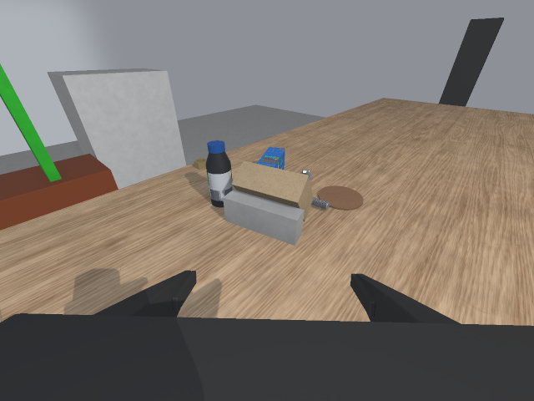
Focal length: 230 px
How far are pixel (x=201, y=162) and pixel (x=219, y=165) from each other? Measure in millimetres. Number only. 206
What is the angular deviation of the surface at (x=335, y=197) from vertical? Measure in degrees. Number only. 90
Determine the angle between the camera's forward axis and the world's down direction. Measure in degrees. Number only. 57
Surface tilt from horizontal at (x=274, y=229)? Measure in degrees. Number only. 90
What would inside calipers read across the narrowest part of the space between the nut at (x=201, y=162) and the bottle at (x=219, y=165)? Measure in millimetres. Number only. 147
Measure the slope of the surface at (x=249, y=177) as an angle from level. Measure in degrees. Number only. 35
